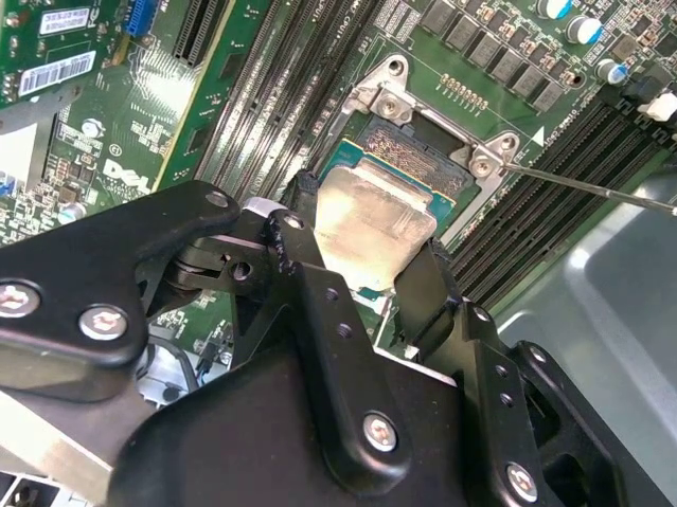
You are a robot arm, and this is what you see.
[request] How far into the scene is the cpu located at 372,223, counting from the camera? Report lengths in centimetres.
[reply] 14.3cm
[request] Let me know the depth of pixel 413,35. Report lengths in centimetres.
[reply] 14.9cm
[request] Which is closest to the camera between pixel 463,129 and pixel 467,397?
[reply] pixel 467,397
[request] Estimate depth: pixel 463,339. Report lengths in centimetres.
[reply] 10.7cm
